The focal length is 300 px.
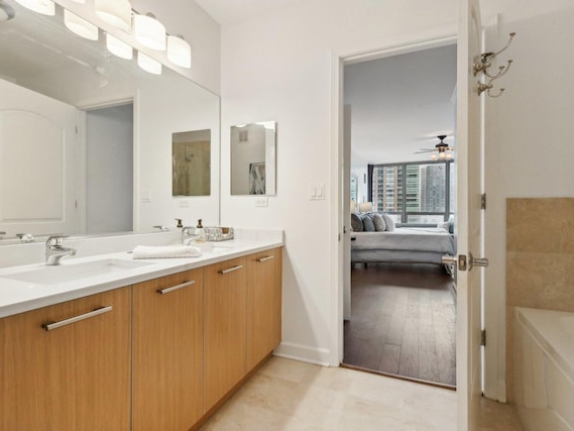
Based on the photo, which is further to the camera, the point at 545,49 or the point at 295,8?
the point at 295,8

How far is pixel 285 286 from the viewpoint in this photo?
213cm

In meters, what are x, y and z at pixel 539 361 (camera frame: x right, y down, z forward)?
(1.11, 0.65, 1.29)

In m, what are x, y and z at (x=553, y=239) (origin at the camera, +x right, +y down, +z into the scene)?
(1.40, 0.13, 1.54)

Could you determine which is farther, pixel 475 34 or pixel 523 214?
pixel 523 214

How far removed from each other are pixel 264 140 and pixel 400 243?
367 cm

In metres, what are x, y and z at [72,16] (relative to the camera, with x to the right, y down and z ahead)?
(-1.00, -0.93, 1.42)

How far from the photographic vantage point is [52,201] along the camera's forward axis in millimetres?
1389

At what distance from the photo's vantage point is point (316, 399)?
1.64 m

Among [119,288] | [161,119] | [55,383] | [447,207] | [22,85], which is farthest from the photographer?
[447,207]

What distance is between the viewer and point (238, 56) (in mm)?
2293

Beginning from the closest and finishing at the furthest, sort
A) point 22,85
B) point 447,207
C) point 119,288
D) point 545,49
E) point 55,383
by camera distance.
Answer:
point 55,383
point 119,288
point 22,85
point 545,49
point 447,207

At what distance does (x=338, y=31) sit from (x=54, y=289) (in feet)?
6.73

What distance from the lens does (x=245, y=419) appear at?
1.48m

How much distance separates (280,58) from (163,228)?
57.0 inches

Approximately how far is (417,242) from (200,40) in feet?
14.2

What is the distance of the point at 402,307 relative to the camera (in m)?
3.15

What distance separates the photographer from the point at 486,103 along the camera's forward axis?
63.8 inches

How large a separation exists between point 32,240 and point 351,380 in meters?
1.81

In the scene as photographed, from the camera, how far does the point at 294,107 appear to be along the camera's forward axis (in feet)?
6.86

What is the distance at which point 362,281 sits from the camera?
14.3ft

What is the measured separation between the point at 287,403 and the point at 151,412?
0.77m
